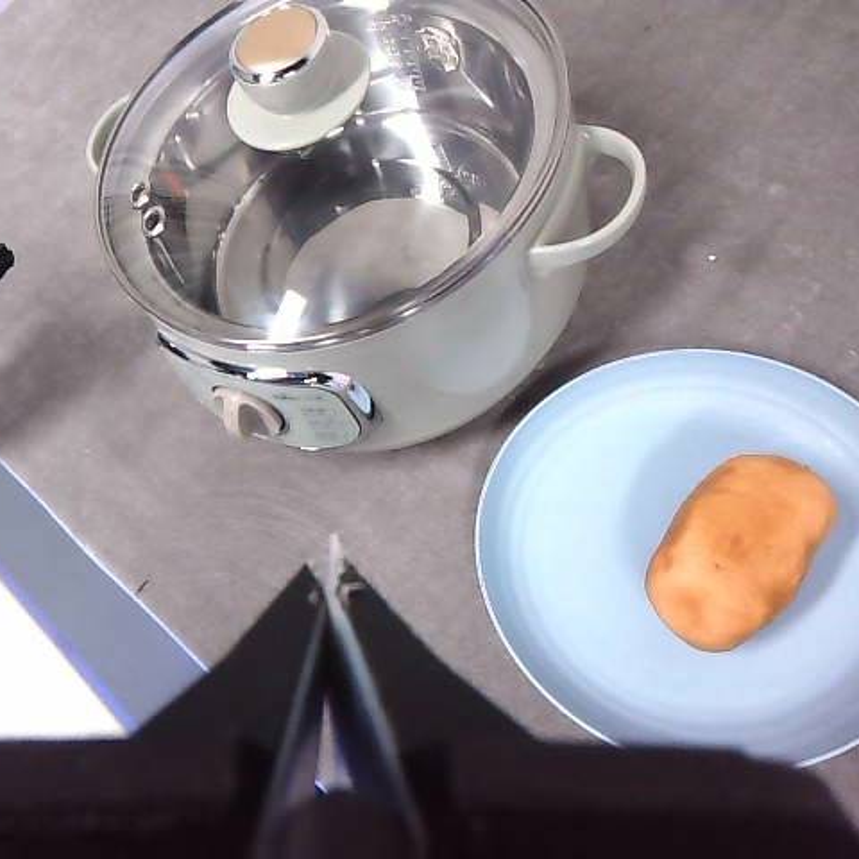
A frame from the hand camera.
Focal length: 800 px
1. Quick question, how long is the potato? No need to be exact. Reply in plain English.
It comes to about 9 cm.
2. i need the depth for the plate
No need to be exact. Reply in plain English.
Estimated at 42 cm.
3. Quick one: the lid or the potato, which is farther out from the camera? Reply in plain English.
That's the lid.
